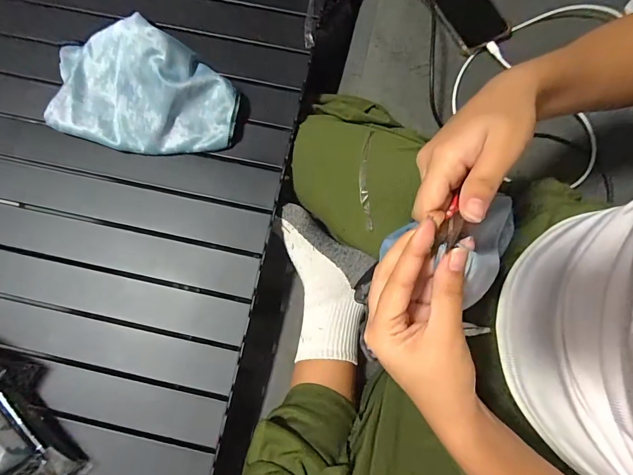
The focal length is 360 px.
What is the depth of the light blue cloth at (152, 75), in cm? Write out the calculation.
Opposite edges: (46, 106), (239, 106)
Real size ≈ 24.1 cm
Apparent size = 239 − 46 = 193 px
Depth = focal length × real size / apparent size = 360 × 24.1 / 193 = 45.0 cm
